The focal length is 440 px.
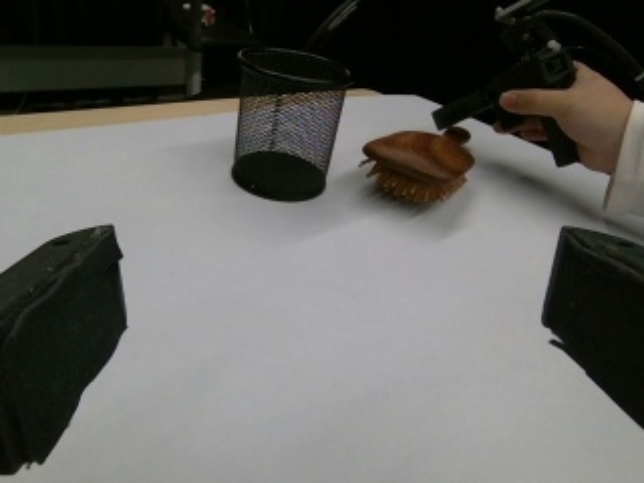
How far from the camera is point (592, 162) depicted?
0.419m

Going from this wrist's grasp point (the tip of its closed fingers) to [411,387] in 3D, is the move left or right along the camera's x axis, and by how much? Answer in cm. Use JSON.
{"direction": "right", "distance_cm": 3.9}

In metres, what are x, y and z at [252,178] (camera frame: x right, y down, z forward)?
(-0.055, -0.050, 0.347)

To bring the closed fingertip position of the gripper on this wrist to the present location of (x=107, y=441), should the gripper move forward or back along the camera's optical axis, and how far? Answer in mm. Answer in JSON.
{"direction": "forward", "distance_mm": 56}

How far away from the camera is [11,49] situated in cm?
137.4

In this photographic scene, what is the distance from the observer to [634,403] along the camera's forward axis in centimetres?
7.5

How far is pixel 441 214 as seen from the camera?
1.275ft

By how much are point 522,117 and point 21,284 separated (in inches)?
18.58

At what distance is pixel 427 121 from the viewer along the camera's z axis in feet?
2.029

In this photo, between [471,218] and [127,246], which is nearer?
[127,246]

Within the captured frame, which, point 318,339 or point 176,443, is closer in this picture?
point 176,443

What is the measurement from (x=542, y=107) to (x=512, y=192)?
91mm

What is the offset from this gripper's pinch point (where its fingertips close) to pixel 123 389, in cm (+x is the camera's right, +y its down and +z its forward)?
(-9.3, 6.3, 7.6)

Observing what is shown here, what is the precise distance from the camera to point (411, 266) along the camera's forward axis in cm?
31.2

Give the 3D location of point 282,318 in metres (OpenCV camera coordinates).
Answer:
(-0.022, 0.043, 0.244)

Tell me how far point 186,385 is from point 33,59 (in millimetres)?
1649

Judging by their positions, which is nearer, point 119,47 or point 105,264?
point 105,264

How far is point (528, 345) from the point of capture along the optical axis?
0.877 feet

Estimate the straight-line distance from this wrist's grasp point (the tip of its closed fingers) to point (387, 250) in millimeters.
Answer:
217

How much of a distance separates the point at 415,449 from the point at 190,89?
1787 millimetres

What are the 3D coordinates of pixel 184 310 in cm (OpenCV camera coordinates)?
(-7.5, 3.8, 23.4)

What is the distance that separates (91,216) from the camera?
0.287 m

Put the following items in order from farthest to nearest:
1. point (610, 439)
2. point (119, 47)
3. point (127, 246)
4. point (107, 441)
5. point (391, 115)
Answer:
point (119, 47), point (391, 115), point (127, 246), point (610, 439), point (107, 441)

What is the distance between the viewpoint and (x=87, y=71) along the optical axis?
1521 millimetres

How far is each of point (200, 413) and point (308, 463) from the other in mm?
51

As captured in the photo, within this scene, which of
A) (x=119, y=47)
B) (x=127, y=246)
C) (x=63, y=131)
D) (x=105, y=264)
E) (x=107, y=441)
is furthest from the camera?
(x=119, y=47)

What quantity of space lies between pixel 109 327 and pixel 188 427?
11.6cm
